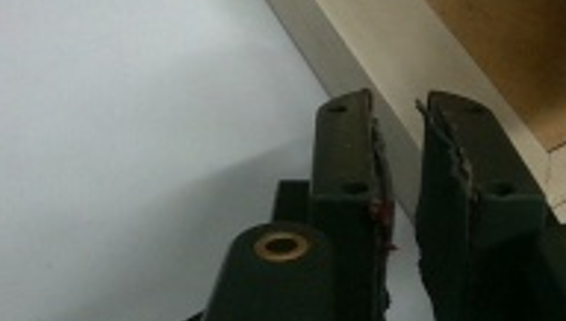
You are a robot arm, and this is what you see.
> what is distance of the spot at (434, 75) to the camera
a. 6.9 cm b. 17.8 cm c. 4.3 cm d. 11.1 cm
d
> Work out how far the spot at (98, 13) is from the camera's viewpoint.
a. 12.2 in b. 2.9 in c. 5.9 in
c
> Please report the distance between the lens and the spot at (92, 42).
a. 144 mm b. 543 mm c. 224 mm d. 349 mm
a
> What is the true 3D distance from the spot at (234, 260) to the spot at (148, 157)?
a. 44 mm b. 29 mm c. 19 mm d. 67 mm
d
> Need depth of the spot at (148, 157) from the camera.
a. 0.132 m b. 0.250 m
a
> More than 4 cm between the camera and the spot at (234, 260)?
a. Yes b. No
a
